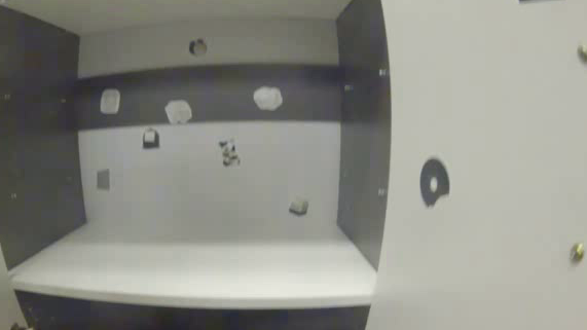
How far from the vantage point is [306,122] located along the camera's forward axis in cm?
59.8

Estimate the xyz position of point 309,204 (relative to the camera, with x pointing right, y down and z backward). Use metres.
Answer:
(0.031, 0.081, -0.606)

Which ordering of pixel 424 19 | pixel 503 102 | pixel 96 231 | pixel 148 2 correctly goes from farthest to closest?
1. pixel 96 231
2. pixel 148 2
3. pixel 424 19
4. pixel 503 102

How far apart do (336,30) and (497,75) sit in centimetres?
48.7

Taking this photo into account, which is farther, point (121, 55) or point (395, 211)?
point (121, 55)

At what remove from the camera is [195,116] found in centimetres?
57.2

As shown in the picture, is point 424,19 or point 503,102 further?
point 424,19

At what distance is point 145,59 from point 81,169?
0.893ft

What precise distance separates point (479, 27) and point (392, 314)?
0.29 m

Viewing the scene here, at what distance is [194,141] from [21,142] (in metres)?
0.30

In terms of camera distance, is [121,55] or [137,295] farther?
[121,55]

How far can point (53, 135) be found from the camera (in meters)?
0.45

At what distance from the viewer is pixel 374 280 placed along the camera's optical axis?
1.213ft

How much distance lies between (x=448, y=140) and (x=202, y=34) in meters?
0.51

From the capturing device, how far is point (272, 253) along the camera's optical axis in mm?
467

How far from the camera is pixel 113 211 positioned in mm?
556

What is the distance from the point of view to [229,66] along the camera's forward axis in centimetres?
57.6

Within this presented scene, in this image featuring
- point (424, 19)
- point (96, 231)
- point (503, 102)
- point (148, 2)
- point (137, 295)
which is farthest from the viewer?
point (96, 231)

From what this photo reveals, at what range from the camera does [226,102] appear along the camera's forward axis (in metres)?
0.58

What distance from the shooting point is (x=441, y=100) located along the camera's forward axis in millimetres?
227

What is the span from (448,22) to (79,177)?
2.070 feet

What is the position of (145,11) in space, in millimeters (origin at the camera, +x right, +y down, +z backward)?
(-228, -305, -458)

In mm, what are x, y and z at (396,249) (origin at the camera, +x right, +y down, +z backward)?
(102, 88, -299)
